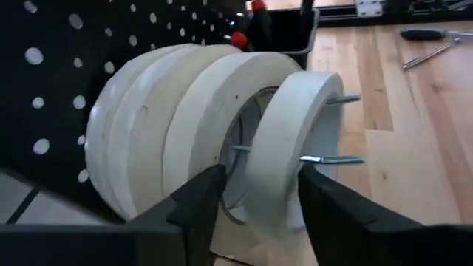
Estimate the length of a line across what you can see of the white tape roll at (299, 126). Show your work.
Physical span: about 8.4 cm
Opposite edges: (257, 234), (326, 72)
Span in pixels = sqrt((326 - 257)^2 + (234 - 72)^2) = 176 px
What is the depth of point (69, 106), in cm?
10.6
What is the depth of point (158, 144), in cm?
9.9
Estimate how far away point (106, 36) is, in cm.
12.1
